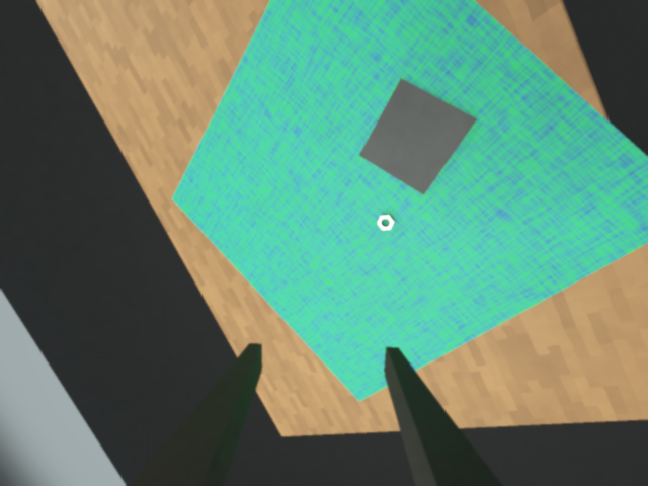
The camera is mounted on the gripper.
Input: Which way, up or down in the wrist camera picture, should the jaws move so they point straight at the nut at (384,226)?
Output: Up.
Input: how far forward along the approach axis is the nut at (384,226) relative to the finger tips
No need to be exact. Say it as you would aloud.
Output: Two hundred twenty-two millimetres.
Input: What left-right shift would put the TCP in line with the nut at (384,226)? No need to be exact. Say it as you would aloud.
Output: Right by sixty-six millimetres.
